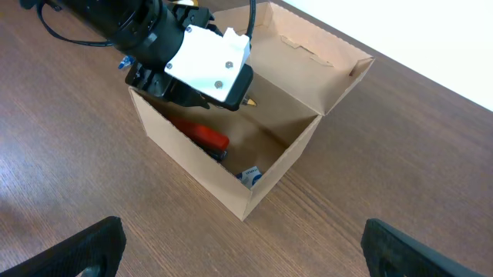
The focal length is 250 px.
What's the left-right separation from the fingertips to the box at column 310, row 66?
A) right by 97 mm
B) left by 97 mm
A)

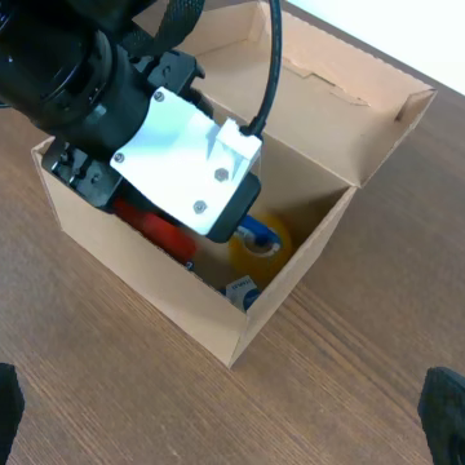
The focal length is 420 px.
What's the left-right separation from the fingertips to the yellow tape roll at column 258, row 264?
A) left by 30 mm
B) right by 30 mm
B)

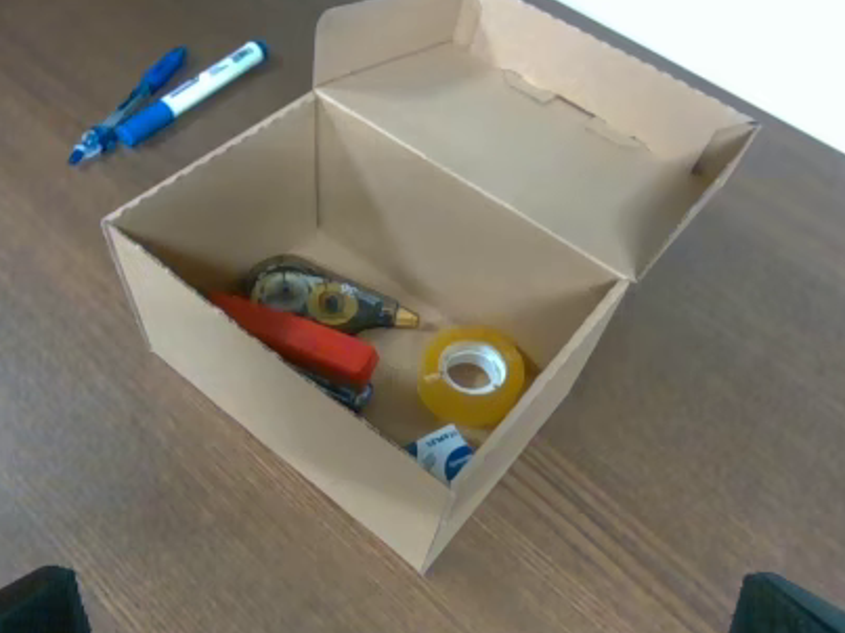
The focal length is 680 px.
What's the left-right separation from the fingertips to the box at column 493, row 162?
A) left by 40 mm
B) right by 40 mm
B)

